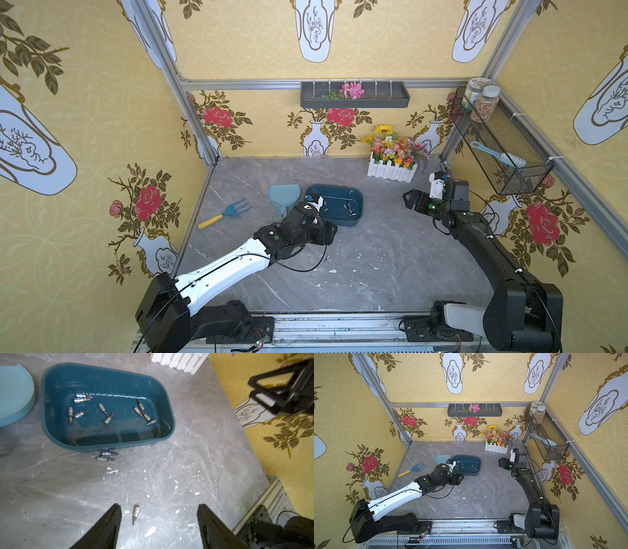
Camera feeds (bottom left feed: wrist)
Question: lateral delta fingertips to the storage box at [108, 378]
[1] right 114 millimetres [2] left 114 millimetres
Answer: [2] left 114 millimetres

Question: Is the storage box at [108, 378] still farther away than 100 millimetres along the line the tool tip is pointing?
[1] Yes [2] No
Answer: [1] Yes

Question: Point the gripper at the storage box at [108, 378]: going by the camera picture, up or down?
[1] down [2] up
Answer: [2] up

